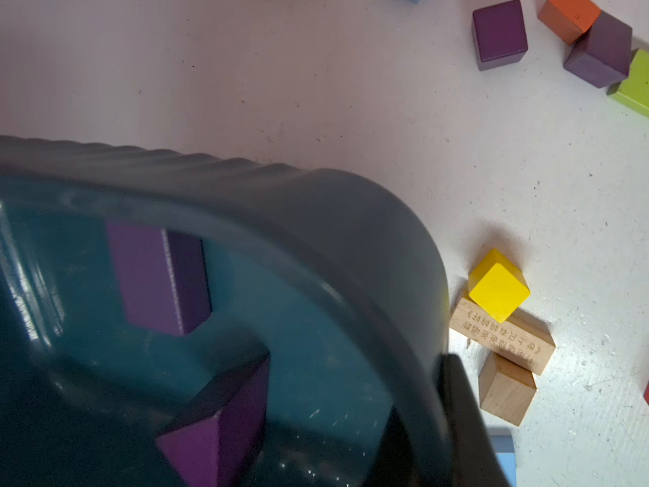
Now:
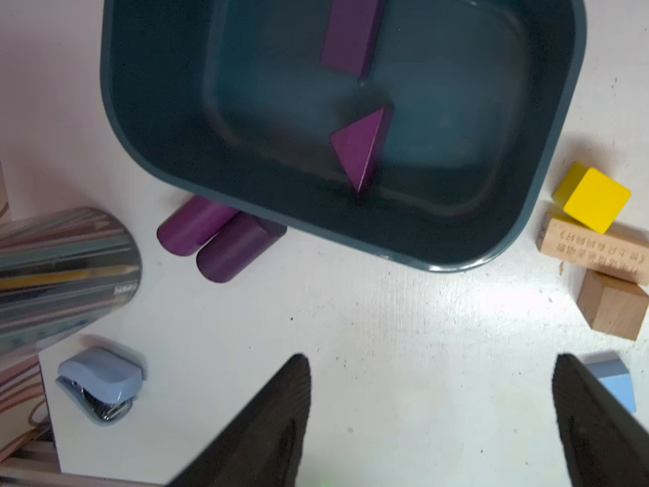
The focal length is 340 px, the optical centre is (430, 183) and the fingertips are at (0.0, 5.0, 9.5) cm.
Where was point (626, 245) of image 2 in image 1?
[525, 335]
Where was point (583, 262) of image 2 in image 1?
[485, 343]
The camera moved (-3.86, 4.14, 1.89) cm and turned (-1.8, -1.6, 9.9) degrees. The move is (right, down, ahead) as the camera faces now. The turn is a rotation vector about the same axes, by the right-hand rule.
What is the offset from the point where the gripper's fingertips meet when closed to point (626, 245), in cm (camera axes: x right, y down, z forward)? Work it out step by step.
In image 1: (525, 335)
Lens distortion: small
Without the rotation = (525, 335) rotated by (1.8, 1.6, -9.9) degrees = (558, 305)
Shift in x = 558 - 626 = -68 px
Pixels from centre = 558 - 430 = 128 px
Depth = (focal length × move right - pixels from centre × move ahead) / shift = (340 × (-3.86) - 128 × 1.89) / (-68) = (-1312.4 - 241.92) / (-68) = -1554.32 / (-68) = 22.9 cm
Right of the camera ≈ 13.3 cm
Down from the camera ≈ 3.9 cm
Offset = (right, down, depth) - fingertips = (13.3, 3.9, 22.9) - (0.0, 5.0, 9.5) = (13.3, -1.1, 13.4) cm
Between the fingers? no
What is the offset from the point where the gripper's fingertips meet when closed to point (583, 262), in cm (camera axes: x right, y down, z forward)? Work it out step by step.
In image 1: (485, 343)
Lens distortion: small
Without the rotation = (485, 343) rotated by (1.8, 1.6, -9.9) degrees = (520, 319)
Shift in x = 520 - 583 = -63 px
Pixels from centre = 520 - 430 = 90 px
Depth = (focal length × move right - pixels from centre × move ahead) / shift = (340 × (-3.86) - 90 × 1.89) / (-63) = (-1312.4 - 170.1) / (-63) = -1482.5 / (-63) = 23.5 cm
Right of the camera ≈ 10.6 cm
Down from the camera ≈ 5.2 cm
Offset = (right, down, depth) - fingertips = (10.6, 5.2, 23.5) - (0.0, 5.0, 9.5) = (10.6, 0.2, 14.0) cm
Between the fingers? no
